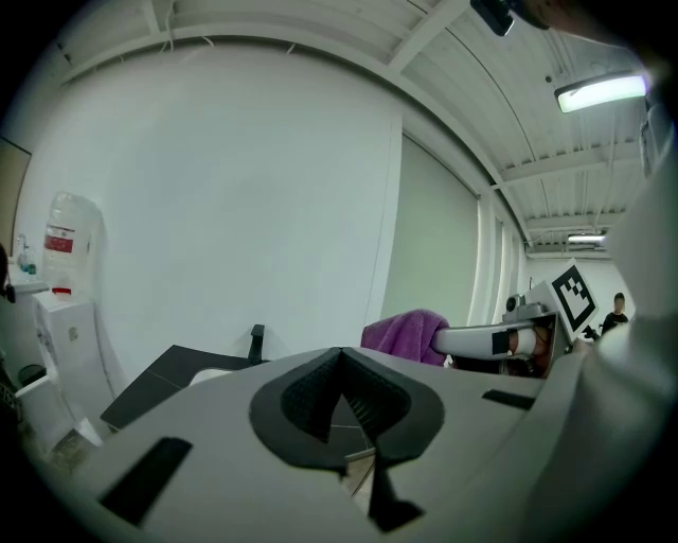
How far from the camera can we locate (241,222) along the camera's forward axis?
61.6cm

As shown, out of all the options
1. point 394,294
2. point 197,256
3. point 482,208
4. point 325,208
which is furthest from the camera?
point 482,208

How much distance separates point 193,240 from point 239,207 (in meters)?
0.251

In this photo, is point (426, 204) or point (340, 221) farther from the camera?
point (426, 204)

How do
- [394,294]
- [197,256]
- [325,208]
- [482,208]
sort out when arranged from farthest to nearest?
[482,208], [394,294], [325,208], [197,256]

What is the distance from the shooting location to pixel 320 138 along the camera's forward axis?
2.425 feet

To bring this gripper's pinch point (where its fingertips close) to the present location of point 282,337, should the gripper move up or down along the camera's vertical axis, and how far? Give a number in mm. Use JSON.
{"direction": "down", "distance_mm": 265}

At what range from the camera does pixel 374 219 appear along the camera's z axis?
90.1 centimetres

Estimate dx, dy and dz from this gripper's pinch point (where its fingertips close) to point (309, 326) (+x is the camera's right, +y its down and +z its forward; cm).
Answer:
(-15.8, 22.1, 65.8)

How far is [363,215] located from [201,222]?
0.809 metres

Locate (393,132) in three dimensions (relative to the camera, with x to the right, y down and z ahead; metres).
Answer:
(0.413, -1.076, 0.967)

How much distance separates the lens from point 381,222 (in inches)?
36.42

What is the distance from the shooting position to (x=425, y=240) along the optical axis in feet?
4.370

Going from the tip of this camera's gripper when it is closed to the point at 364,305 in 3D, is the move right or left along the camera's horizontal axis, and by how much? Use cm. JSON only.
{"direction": "right", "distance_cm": 13.7}

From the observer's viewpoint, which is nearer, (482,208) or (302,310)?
(302,310)

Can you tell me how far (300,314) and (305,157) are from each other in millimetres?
798

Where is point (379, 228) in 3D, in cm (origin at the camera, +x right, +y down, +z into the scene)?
(23.7, -25.5, 91.9)

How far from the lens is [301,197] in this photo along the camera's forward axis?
0.722m

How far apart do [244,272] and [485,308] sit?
107.94 inches

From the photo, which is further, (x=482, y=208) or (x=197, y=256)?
(x=482, y=208)

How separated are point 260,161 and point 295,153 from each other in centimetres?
18.2

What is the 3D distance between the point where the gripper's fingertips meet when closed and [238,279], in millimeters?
674

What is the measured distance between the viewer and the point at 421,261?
1.313m

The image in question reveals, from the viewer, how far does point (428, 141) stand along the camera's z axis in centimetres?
129.3

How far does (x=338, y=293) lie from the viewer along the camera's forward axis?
831mm

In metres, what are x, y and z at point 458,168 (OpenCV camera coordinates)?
(1.506, -1.318, 1.550)

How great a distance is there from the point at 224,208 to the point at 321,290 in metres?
0.593
